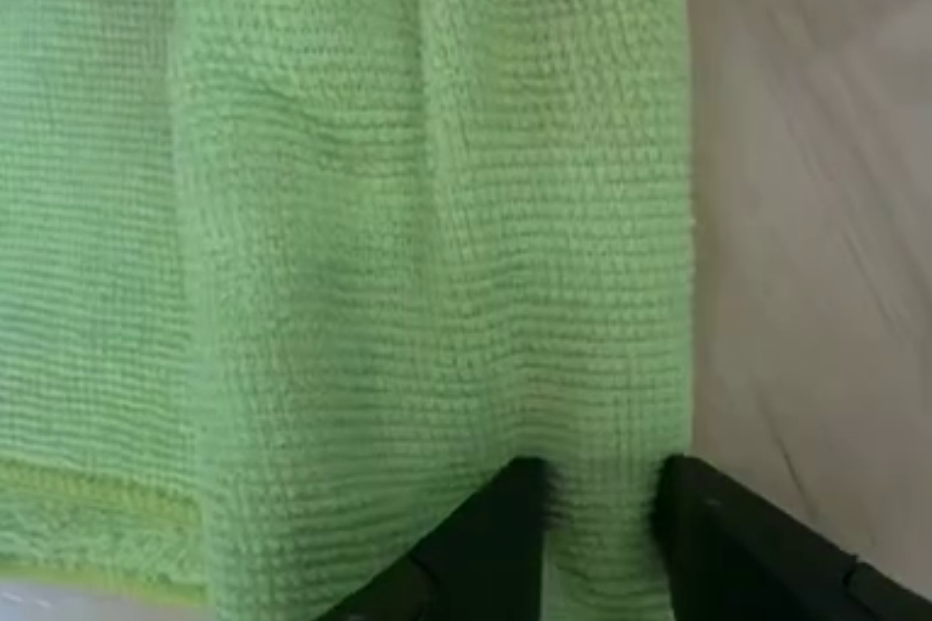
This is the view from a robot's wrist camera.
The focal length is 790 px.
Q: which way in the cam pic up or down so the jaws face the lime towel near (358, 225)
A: Up.
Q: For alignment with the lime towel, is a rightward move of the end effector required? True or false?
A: False.
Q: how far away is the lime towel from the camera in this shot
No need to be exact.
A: ~4 inches.
